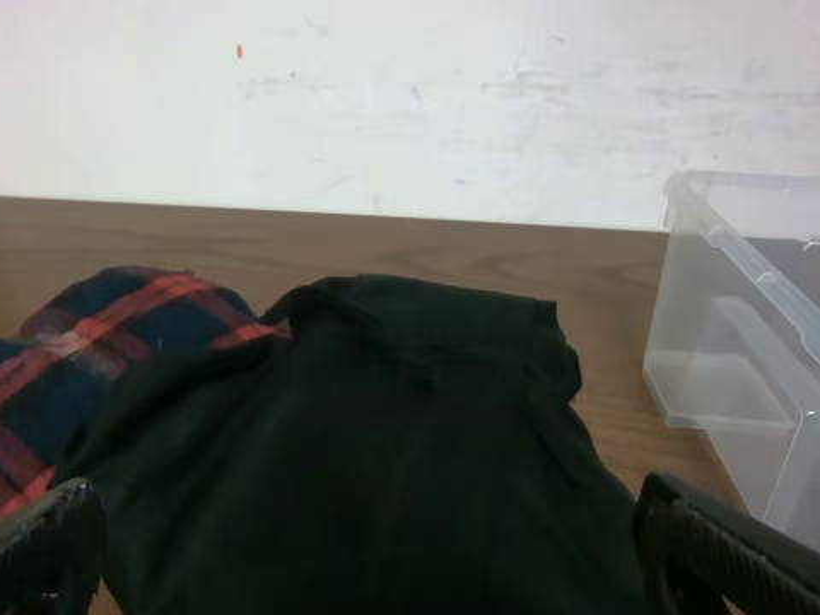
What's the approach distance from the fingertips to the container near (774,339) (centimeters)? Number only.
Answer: 13.7
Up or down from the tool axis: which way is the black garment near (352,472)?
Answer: down
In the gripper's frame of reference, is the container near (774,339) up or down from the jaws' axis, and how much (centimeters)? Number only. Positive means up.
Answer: -4.4
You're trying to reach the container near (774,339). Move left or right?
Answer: right
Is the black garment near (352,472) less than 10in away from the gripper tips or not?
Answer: Yes
